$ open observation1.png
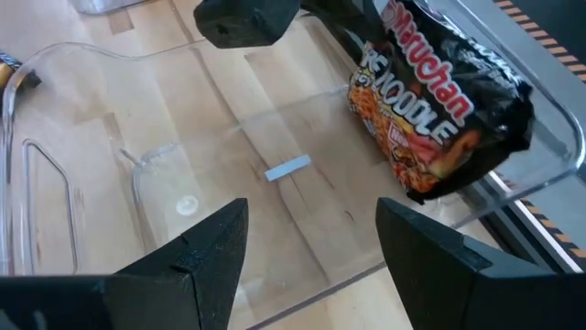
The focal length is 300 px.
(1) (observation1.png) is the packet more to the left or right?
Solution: right
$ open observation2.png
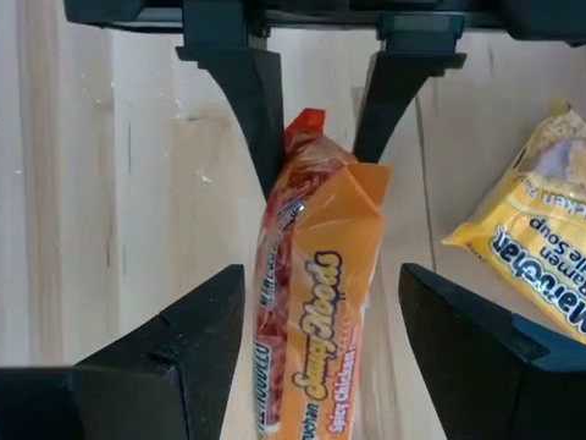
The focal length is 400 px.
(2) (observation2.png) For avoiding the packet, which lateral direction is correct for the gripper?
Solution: left
